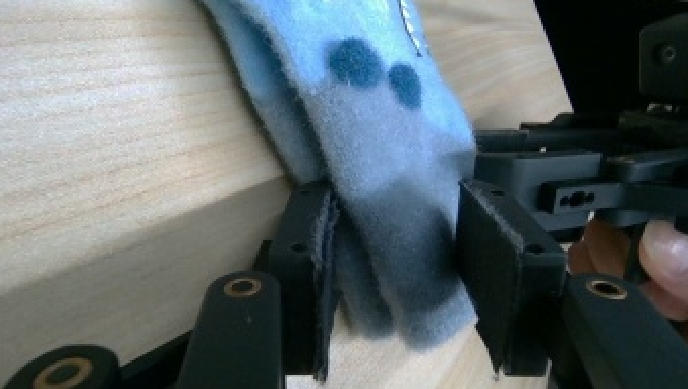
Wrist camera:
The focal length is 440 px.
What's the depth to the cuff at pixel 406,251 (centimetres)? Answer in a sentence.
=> Its depth is about 10.6 centimetres.
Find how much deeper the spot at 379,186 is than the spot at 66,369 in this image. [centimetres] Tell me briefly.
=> Close to 5.2 centimetres.
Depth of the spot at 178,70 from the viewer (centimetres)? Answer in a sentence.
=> That's 9.5 centimetres.
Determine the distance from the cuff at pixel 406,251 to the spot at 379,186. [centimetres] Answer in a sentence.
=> That's roughly 1.7 centimetres.
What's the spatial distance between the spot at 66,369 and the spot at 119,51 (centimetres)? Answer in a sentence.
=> My estimate is 6.0 centimetres.
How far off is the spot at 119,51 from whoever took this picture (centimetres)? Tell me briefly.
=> Close to 8.7 centimetres.
